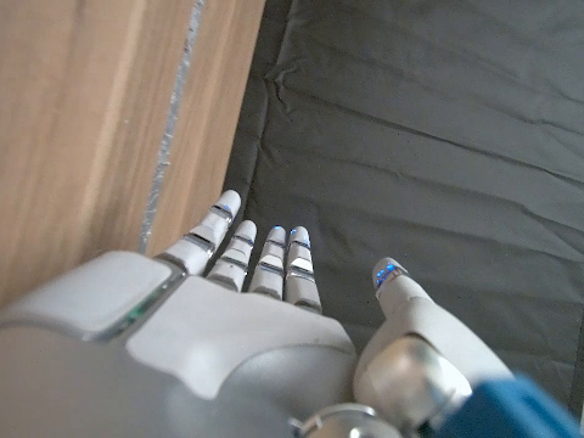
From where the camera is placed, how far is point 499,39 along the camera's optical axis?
0.573m

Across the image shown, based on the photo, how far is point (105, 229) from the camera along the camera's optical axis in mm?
196

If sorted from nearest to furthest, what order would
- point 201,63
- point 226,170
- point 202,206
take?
1. point 201,63
2. point 202,206
3. point 226,170

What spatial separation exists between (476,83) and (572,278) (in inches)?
17.34

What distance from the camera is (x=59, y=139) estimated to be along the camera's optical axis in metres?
0.144

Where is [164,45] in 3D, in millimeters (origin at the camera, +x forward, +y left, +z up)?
(223, 98, 125)

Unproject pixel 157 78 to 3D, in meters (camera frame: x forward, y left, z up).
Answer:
(0.222, 0.103, 0.100)

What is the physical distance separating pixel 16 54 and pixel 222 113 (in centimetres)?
31.3

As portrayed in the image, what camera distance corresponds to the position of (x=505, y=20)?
576 mm

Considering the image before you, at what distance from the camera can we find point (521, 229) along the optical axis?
0.550 meters

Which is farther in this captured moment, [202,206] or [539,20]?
[539,20]

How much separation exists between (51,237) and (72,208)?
1.8 cm

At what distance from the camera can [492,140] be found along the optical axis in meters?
0.558

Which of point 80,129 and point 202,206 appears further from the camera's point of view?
point 202,206

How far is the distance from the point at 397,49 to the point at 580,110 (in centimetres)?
43.6

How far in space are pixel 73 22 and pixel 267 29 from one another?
47.8 centimetres

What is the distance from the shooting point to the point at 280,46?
54.2 centimetres

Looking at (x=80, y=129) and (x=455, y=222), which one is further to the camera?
(x=455, y=222)

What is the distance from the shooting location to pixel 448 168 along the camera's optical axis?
0.548m

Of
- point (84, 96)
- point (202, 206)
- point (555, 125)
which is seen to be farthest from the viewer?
point (555, 125)

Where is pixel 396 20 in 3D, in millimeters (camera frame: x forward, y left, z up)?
(561, -216, 377)

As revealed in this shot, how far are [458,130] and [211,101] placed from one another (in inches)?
19.37

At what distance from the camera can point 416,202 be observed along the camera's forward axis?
1.769 ft
